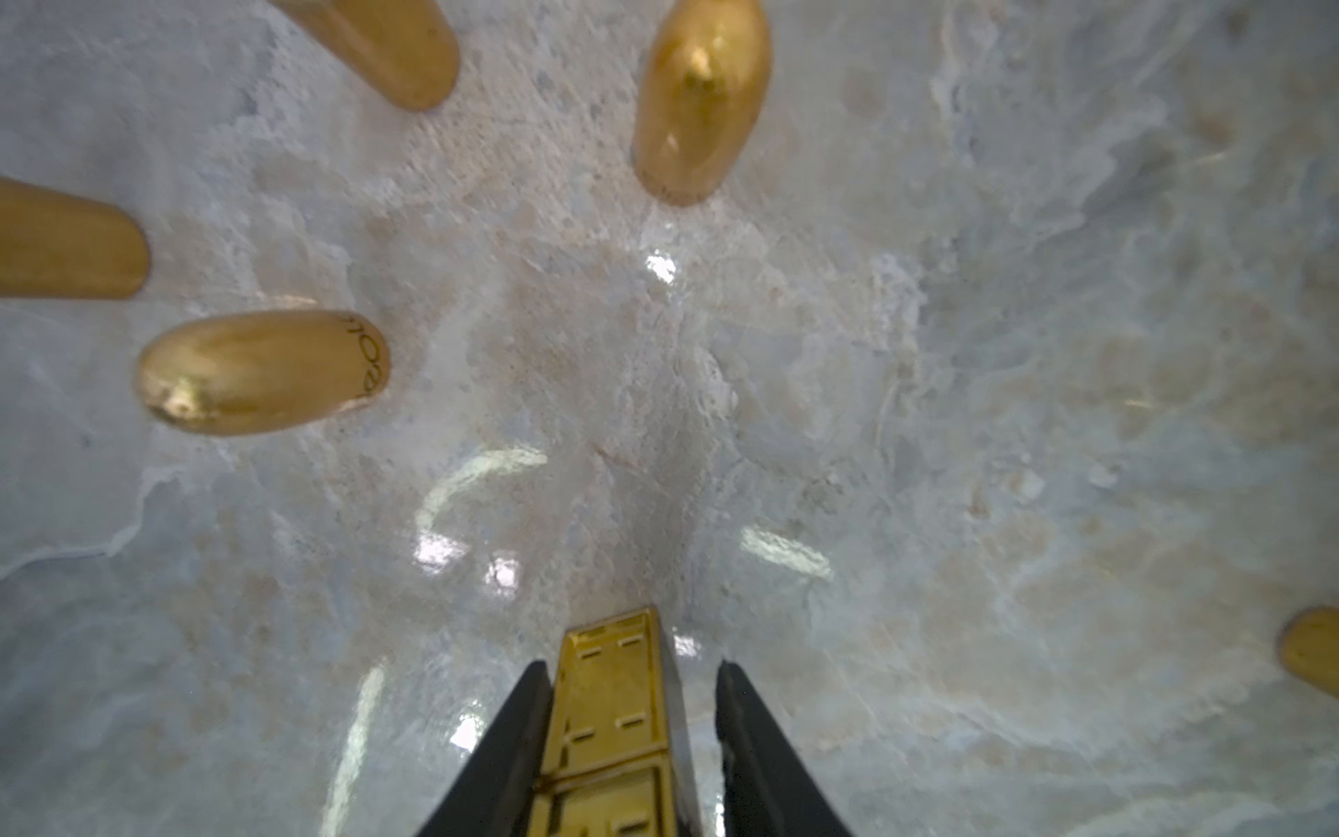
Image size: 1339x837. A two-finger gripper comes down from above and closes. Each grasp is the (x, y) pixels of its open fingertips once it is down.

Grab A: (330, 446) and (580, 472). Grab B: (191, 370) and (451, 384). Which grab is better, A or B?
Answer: B

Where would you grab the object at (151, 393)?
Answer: [[295, 250], [345, 474]]

